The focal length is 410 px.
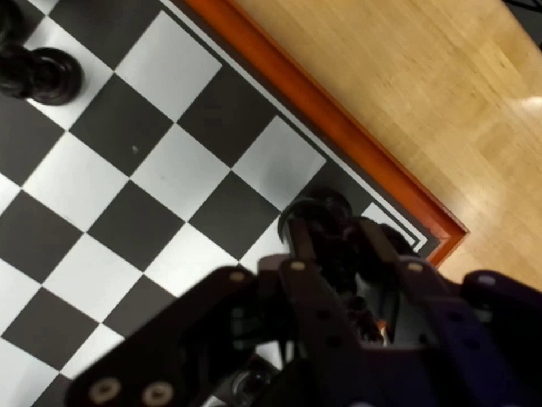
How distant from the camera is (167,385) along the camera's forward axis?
82 mm

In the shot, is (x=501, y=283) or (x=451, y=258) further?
(x=451, y=258)

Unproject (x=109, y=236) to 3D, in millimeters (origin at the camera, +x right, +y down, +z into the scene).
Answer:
(-89, 18, 227)

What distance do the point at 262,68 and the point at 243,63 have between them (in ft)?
0.04

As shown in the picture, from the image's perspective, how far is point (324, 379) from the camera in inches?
2.92

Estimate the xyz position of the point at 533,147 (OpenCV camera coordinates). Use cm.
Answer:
(17.7, -3.8, 28.5)

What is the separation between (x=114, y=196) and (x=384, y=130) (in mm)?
166

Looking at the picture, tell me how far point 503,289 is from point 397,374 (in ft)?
0.16

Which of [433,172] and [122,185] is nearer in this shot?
[122,185]

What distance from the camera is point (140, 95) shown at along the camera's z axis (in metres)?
0.21

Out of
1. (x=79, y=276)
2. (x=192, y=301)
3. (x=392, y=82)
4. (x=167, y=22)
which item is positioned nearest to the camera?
(x=192, y=301)

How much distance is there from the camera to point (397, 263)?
0.434 ft

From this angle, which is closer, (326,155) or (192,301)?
(192,301)

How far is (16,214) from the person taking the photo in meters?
0.22

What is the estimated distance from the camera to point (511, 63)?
0.27 m

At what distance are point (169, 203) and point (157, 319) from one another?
0.14 metres

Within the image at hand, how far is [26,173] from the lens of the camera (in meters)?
0.21

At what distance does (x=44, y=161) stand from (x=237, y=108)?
0.10m

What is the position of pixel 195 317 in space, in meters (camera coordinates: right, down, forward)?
(-0.018, 0.028, 0.101)

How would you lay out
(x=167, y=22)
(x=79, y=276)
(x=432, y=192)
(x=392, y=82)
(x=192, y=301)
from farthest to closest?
(x=432, y=192)
(x=392, y=82)
(x=79, y=276)
(x=167, y=22)
(x=192, y=301)

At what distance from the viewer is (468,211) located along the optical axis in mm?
288

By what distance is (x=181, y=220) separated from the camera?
23.2 cm

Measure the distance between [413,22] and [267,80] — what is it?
99 millimetres
